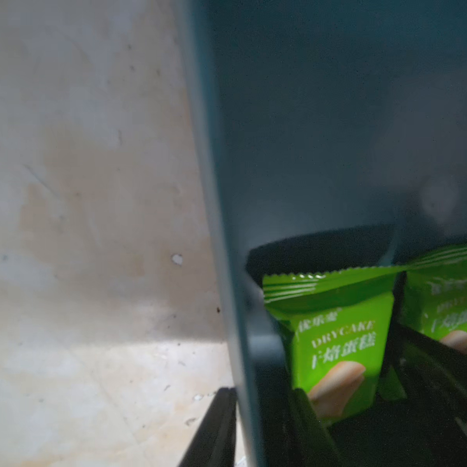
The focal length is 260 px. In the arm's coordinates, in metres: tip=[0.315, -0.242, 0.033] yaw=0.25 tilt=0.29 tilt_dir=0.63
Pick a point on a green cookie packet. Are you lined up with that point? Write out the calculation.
Green cookie packet: at (331, 310)
Going straight down, the gripper lands at: (236, 347)
Error right in the picture ~ 0.022 m
Error up in the picture ~ 0.035 m
Picture right, in the arm's axes = (cos(yaw), sin(yaw)) = (cos(0.25), sin(0.25)) = (0.969, 0.247)
Picture up, in the arm's axes = (-sin(yaw), cos(yaw)) = (-0.247, 0.969)
Move = error right * picture right + error up * picture up = 0.022 * (0.969, 0.247) + 0.035 * (-0.247, 0.969) = (0.013, 0.039) m
Goal = tip + move = (0.315, -0.242) + (0.013, 0.039) = (0.328, -0.203) m
Distance to move = sqrt(0.013**2 + 0.039**2) = 0.041 m
Lined up (within 0.02 m)? 0.041 >= 0.02, so no
